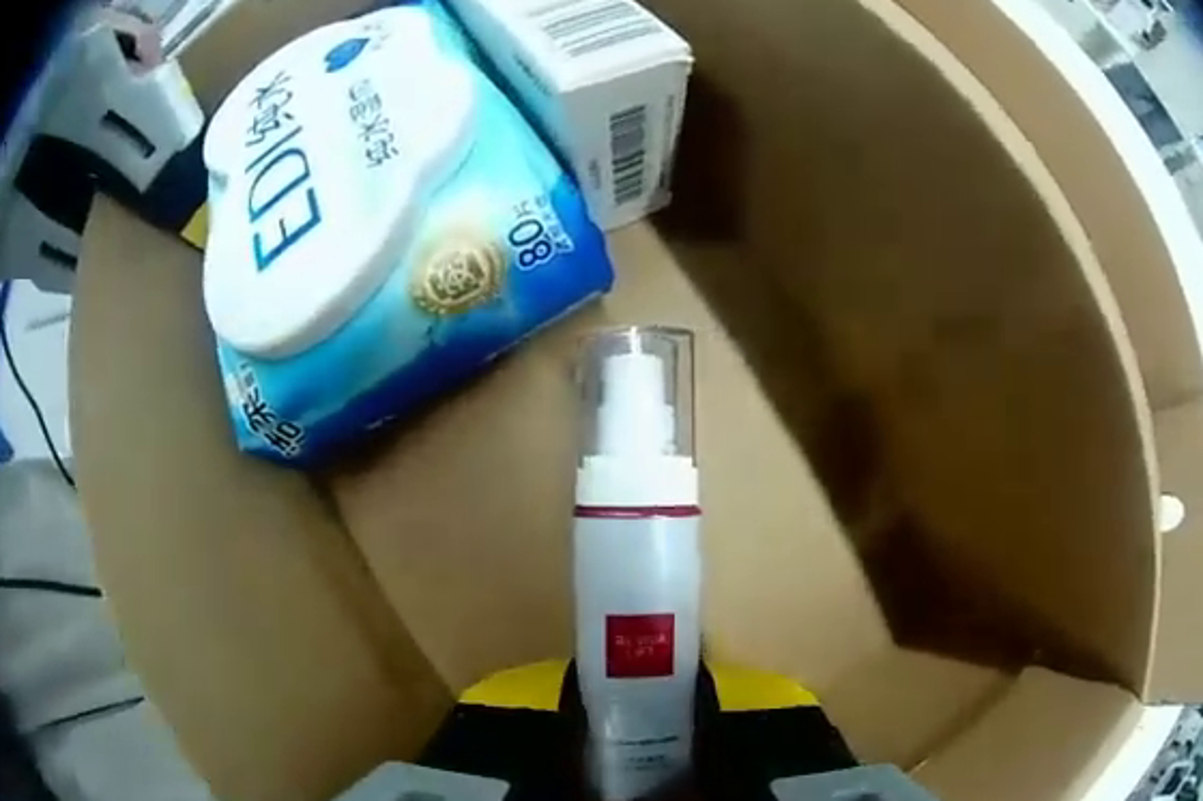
the bottle est. width - 0.028 m
closer to viewer the wipes vs the bottle - the wipes
